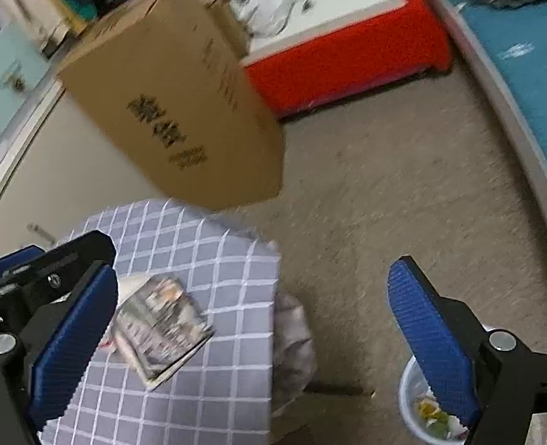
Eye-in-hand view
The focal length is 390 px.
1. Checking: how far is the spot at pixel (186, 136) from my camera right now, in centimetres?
Around 127.3 centimetres.
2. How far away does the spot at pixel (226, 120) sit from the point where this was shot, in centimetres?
The depth is 122.6 centimetres.
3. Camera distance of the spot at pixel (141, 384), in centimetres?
41.3 centimetres or so.
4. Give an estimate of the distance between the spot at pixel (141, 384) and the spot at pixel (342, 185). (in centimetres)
It's about 108.9 centimetres.
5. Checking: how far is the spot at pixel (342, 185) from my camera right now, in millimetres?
1374 millimetres from the camera.
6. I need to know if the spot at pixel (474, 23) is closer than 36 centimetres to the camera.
No
